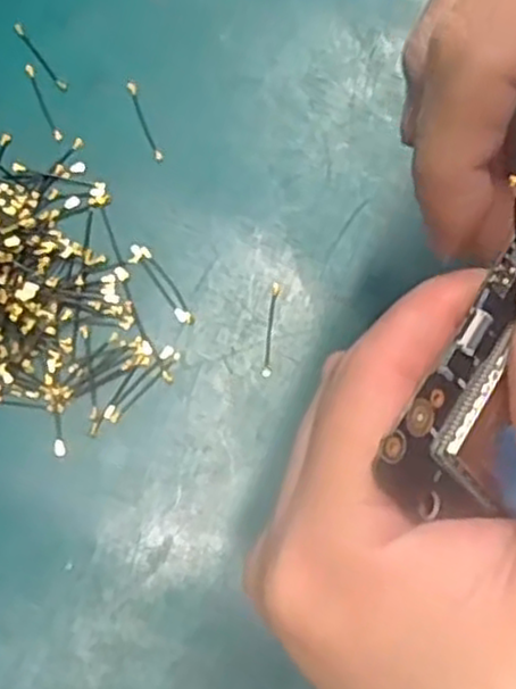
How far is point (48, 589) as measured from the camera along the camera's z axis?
0.225 m

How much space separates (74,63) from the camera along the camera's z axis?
0.827 feet

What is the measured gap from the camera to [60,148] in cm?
24.4

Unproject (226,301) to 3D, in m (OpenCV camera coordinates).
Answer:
(-0.009, -0.013, 0.238)

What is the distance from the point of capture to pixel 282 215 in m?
0.242

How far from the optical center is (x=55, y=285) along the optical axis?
0.236 m

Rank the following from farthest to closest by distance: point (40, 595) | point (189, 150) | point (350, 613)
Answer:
point (189, 150)
point (40, 595)
point (350, 613)

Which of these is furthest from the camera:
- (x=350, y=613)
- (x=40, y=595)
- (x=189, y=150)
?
(x=189, y=150)

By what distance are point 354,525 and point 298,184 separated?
0.461 ft

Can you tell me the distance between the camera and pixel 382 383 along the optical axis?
0.136m

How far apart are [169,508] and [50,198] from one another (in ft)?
0.320

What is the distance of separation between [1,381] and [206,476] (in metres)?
0.064

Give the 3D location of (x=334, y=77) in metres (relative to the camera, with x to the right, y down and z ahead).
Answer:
(0.024, -0.083, 0.252)

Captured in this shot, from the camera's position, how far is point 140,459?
230 millimetres

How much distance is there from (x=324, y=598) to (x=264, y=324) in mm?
119

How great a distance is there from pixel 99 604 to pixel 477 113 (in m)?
0.165

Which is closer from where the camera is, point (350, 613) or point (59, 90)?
point (350, 613)

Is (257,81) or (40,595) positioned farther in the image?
(257,81)

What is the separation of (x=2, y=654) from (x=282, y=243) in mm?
139

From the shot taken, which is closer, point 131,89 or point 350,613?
point 350,613

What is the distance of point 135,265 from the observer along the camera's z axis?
239 millimetres

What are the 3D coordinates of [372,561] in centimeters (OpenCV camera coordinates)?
(1.8, 3.4, 12.6)

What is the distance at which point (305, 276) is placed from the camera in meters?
0.238
